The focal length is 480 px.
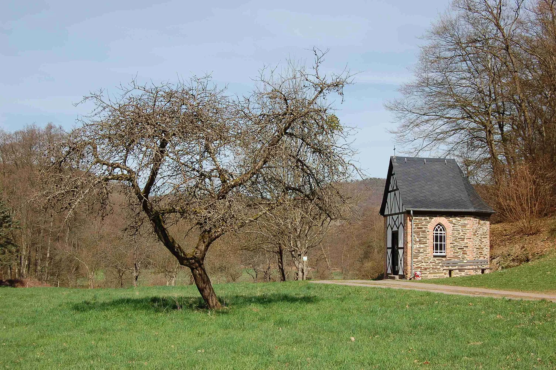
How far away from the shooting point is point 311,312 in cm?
1083

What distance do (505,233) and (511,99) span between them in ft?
29.3

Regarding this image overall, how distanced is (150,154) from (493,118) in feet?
99.5

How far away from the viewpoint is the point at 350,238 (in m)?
49.6

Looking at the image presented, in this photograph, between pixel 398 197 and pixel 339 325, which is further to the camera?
pixel 398 197

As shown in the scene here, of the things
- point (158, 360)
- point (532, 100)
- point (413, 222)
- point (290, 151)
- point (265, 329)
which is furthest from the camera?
point (532, 100)

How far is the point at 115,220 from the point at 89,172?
2283cm

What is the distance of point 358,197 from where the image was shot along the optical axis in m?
24.1

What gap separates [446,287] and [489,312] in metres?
8.16

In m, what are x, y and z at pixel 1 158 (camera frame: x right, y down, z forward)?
(-18.72, -1.77, 32.41)

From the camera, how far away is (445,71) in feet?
111

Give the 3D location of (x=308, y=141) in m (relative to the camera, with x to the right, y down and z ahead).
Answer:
(0.70, -1.00, 11.04)

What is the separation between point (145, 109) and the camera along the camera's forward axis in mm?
10016

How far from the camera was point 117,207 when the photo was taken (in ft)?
95.4

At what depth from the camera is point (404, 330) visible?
859 centimetres

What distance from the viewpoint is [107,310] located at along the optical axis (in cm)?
1142

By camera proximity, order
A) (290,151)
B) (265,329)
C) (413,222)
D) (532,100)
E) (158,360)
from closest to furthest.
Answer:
(158,360) → (265,329) → (290,151) → (413,222) → (532,100)

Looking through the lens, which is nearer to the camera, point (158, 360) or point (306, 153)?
point (158, 360)

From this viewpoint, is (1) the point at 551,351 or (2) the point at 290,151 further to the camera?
(2) the point at 290,151

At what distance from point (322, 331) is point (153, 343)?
2.98 meters

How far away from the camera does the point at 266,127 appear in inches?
428

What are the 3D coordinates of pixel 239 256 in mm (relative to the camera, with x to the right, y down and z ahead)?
(-2755, 5039, 33875)

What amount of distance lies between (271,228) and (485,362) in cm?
1264
